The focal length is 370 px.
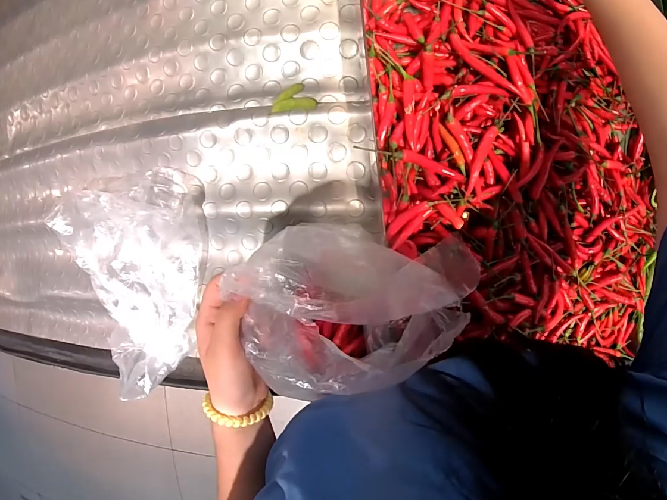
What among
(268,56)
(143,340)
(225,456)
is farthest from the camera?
(143,340)

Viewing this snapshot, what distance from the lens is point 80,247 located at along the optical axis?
42.2 centimetres

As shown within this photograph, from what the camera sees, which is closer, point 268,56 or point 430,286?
point 430,286

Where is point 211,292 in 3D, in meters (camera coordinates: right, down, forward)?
(-0.103, 0.035, 0.295)

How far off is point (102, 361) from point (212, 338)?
35.8 centimetres

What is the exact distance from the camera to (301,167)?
420 mm

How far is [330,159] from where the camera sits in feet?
1.387

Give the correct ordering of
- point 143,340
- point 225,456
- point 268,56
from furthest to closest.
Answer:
point 143,340 → point 268,56 → point 225,456

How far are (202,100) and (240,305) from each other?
0.874 feet

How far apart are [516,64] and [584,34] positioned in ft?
0.391

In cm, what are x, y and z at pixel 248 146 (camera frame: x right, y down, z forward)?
(-10.3, -12.1, 41.5)

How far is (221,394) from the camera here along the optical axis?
274mm

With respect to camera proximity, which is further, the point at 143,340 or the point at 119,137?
the point at 143,340

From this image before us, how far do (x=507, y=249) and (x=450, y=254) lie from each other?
0.080 m

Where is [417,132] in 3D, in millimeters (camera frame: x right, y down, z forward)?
(79, -114, 334)

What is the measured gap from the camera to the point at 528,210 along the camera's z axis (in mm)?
355

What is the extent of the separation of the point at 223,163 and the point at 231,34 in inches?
6.22

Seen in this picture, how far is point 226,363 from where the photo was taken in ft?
0.864

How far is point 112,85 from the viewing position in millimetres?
391

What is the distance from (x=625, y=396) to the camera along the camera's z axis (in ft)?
0.461

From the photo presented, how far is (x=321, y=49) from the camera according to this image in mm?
377

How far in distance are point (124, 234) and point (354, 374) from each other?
0.369 meters

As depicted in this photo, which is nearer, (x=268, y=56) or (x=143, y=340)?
(x=268, y=56)
